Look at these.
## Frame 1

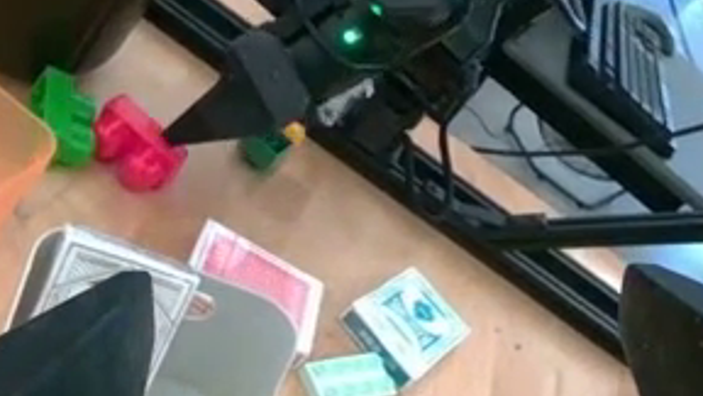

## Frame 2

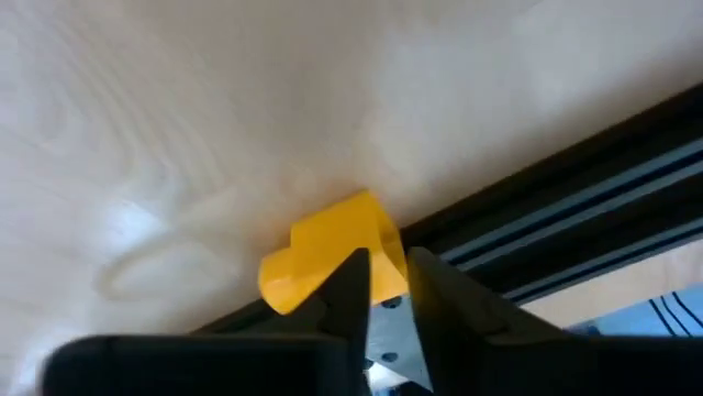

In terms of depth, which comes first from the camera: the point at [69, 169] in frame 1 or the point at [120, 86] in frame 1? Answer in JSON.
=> {"value": "point at [69, 169] in frame 1"}
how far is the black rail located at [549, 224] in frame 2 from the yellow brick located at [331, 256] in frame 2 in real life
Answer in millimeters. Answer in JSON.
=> {"value_mm": 84}
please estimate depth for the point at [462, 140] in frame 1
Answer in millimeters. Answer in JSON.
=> {"value_mm": 864}
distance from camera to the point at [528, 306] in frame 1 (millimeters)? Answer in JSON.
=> {"value_mm": 706}
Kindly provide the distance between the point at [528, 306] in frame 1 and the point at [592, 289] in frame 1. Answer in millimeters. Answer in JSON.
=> {"value_mm": 87}
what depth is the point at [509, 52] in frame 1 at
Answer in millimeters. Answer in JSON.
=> {"value_mm": 966}
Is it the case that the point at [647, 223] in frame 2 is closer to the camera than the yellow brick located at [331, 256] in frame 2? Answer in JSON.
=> {"value": false}
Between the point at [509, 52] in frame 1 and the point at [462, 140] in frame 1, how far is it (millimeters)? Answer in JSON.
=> {"value_mm": 169}
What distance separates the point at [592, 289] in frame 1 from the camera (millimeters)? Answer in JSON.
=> {"value_mm": 756}
